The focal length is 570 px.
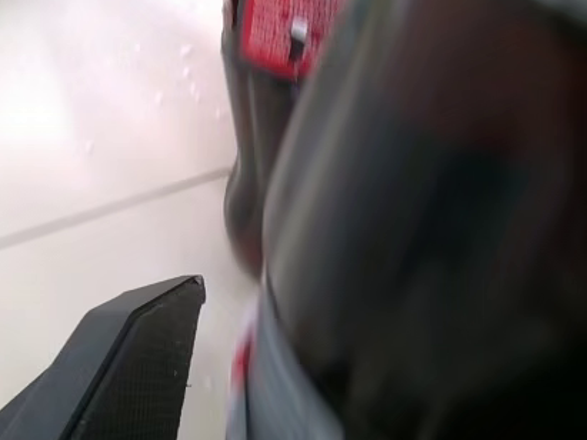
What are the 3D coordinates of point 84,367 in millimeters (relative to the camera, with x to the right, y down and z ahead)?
(-25, 18, 69)

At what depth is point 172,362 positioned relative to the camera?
8.7cm

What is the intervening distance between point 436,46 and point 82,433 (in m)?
0.060

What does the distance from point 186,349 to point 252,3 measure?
66 millimetres

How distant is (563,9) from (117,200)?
7.00 inches

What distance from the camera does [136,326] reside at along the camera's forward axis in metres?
0.075

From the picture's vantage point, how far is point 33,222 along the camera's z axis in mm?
202

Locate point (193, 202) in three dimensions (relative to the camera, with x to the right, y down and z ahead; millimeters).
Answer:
(-37, -6, 215)

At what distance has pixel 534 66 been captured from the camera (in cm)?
6.1

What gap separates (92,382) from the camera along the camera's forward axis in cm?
6.6

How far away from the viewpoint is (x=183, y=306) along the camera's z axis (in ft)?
0.306

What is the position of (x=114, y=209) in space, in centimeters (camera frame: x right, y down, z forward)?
(-6.3, -0.4, 20.9)

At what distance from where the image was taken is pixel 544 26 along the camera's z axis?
63mm

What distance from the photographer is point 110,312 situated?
0.079m

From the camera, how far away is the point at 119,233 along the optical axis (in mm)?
200
